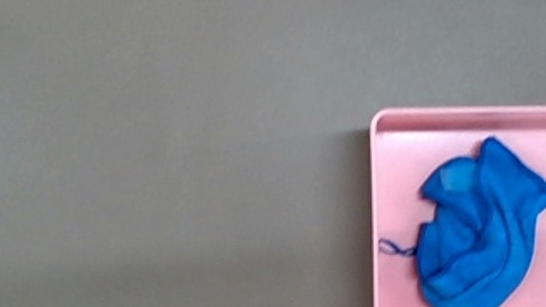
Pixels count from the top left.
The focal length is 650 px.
object width the blue cloth:
6 in
the blue cloth depth estimate:
24 in
